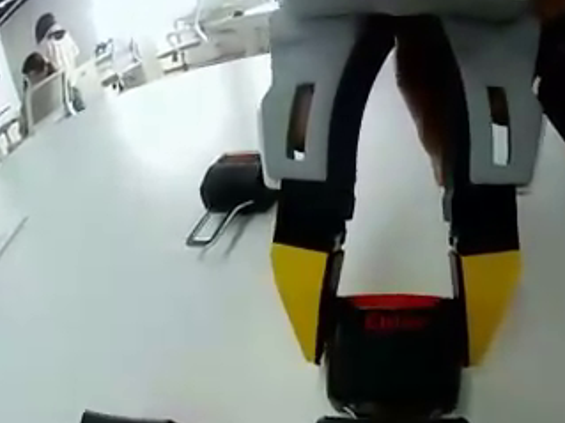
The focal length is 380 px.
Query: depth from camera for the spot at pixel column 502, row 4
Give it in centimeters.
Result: I'd say 9.3 cm.
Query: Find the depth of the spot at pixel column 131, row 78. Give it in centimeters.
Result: About 372.8 cm.
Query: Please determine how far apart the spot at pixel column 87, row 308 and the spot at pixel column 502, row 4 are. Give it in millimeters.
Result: 262 mm
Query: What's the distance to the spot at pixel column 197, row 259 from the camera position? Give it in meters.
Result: 0.228 m from the camera.
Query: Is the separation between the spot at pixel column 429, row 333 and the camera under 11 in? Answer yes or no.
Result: yes
